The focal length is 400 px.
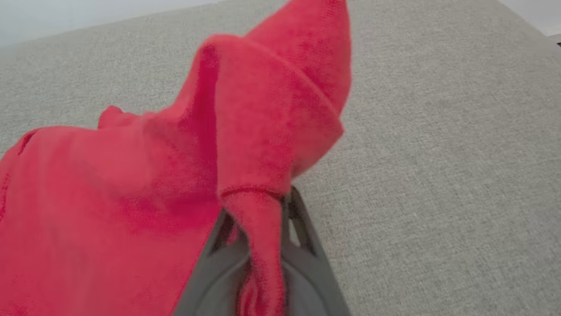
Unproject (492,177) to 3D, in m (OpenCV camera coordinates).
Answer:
(0.112, 0.010, 0.211)

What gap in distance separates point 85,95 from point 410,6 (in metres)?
0.276

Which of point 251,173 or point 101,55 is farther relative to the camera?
point 101,55

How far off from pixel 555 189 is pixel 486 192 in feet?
0.113

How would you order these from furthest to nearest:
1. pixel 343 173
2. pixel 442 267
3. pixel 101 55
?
pixel 101 55
pixel 343 173
pixel 442 267

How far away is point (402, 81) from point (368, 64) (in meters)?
0.029

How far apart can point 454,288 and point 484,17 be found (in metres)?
0.241

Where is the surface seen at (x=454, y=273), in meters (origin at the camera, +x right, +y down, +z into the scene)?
(0.079, 0.053, 0.181)

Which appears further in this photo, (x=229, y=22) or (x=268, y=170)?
(x=229, y=22)

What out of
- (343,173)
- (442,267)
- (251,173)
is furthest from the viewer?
(343,173)

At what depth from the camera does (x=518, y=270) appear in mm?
179

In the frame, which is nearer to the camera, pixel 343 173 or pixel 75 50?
pixel 343 173

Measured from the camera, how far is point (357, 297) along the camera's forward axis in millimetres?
178

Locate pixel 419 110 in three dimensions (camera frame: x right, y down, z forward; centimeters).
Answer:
(8.7, -3.0, 25.2)

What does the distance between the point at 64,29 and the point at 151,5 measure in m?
0.134

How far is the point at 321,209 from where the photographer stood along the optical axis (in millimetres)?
208

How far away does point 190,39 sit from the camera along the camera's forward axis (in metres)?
0.342

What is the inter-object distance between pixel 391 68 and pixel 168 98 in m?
0.159

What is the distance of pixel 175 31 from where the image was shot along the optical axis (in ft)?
1.166

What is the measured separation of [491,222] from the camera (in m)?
0.195

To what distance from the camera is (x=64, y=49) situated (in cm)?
36.2

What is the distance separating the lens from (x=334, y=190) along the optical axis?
215 millimetres

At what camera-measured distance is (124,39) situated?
35.9 cm
